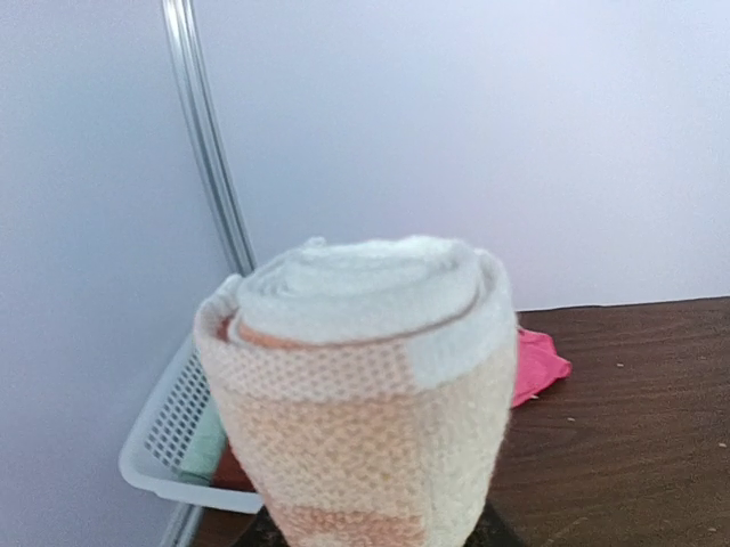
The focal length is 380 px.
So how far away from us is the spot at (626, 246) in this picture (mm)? That's 494mm.
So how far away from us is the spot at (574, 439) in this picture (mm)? That's 358mm.
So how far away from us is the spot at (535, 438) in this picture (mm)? That's 372mm.
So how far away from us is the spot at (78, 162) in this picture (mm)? That's 284mm.
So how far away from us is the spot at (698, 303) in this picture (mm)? That's 495mm.
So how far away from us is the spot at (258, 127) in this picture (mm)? That's 486mm.
